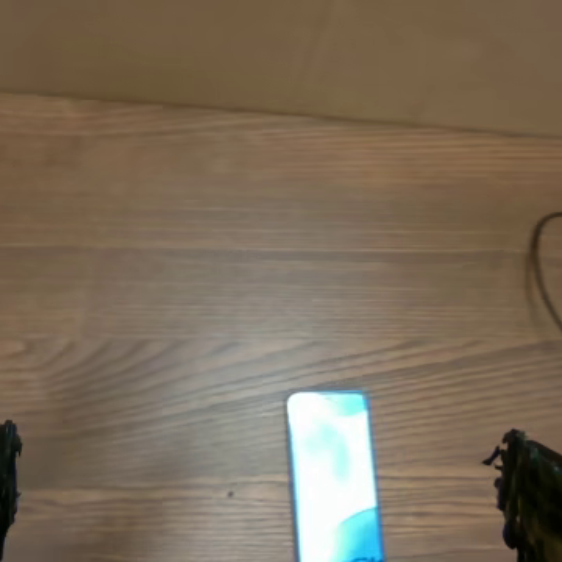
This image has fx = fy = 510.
how much to nudge the hand left or right for the phone at (336, 512)
=> From here, 2.5 in right.
What's the approach distance from the fingertips to the phone at (336, 512)?
=> 9.2 in.
Is the phone at (336, 512) higher or lower than the gripper's aim point in the wrist camera, and by what distance?
=> Estimate: 11.8 in down.
